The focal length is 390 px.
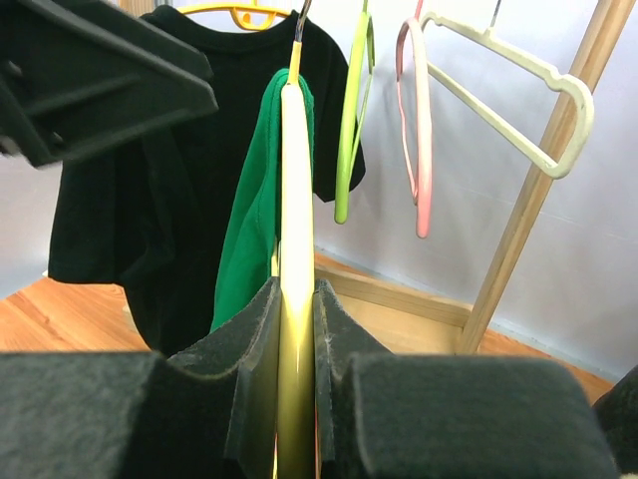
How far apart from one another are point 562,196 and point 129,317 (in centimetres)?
72.4

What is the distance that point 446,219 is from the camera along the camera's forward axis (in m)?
0.70

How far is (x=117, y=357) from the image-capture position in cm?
3.4

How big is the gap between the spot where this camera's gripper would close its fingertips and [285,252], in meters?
0.02

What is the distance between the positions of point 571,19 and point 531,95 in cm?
9.6

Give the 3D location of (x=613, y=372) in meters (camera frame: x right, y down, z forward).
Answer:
(0.503, 0.230, 0.649)

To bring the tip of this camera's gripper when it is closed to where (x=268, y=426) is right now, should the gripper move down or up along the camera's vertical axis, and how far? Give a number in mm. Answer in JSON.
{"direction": "down", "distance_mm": 26}

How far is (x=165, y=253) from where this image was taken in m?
0.41

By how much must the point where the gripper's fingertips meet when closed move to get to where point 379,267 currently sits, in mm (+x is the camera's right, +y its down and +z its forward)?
(143, 47, 693)

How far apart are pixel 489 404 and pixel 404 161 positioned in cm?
69.7

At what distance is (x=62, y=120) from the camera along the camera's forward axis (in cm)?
17.3

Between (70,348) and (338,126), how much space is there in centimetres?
56.2

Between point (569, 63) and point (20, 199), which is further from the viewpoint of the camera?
point (20, 199)

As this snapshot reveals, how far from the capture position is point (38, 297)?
70.9 cm

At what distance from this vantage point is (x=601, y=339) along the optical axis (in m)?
0.65

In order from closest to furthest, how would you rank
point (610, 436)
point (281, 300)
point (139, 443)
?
point (139, 443) < point (281, 300) < point (610, 436)

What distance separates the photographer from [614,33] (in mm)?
336

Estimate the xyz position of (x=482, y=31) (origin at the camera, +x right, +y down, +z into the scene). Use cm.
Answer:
(17.0, -20.9, 39.1)

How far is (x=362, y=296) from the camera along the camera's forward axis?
74.7cm

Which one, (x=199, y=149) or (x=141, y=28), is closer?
(x=141, y=28)

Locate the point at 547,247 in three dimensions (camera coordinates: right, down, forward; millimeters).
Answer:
(378, 18, 628)

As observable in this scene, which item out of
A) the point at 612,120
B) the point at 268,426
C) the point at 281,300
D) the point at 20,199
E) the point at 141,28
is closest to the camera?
the point at 268,426

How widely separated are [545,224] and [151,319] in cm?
60.9

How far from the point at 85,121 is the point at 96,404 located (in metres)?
0.18

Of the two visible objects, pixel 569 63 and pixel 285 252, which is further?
pixel 569 63

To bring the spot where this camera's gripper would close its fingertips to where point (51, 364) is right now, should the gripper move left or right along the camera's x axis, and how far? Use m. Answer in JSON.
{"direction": "left", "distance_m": 0.017}

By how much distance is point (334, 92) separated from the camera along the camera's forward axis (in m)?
0.57
